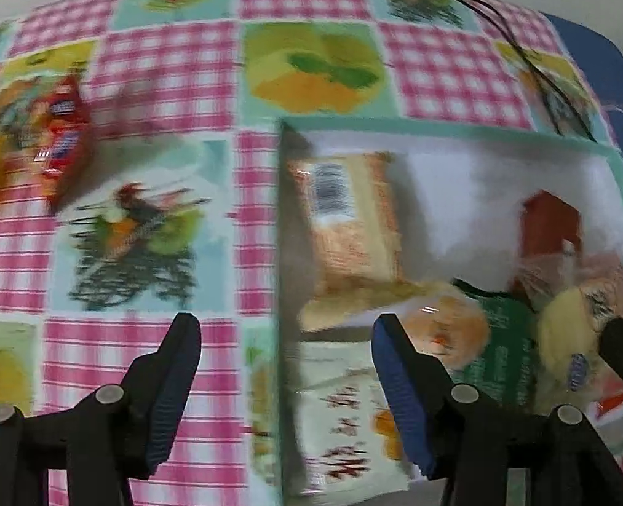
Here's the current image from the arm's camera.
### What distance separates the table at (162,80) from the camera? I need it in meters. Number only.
0.252

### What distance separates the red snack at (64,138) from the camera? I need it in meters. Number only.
0.181

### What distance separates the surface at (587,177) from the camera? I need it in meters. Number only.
0.262

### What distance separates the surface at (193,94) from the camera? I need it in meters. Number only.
0.250

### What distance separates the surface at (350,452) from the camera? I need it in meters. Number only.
0.165

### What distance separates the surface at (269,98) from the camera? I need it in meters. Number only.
0.254

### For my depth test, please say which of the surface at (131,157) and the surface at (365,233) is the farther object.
surface at (131,157)

